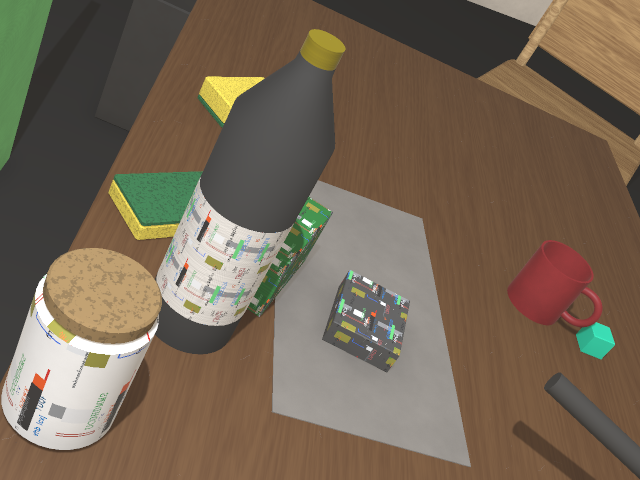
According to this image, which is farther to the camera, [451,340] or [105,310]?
[451,340]

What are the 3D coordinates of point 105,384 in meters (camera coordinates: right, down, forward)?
(-0.151, 0.102, 0.588)

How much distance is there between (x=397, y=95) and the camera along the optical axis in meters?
1.38

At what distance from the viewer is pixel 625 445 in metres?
0.76

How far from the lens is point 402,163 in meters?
1.21

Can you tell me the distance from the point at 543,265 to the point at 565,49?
134.5 cm

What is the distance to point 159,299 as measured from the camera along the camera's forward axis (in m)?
0.59

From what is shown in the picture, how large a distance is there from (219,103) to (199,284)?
414mm

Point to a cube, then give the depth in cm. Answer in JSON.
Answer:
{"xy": [595, 340], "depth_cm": 103.5}

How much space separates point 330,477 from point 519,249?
560 mm

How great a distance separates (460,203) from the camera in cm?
120.0

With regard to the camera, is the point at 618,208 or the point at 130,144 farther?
the point at 618,208

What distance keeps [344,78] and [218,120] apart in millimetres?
337

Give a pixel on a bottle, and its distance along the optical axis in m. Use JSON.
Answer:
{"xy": [248, 198], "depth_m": 0.655}

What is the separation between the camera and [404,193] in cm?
115.1

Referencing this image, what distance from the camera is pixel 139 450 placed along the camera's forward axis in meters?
0.66

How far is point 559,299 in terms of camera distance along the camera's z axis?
3.376ft

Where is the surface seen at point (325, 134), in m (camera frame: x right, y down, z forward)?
(0.004, -0.081, 0.643)

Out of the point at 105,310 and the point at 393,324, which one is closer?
the point at 105,310
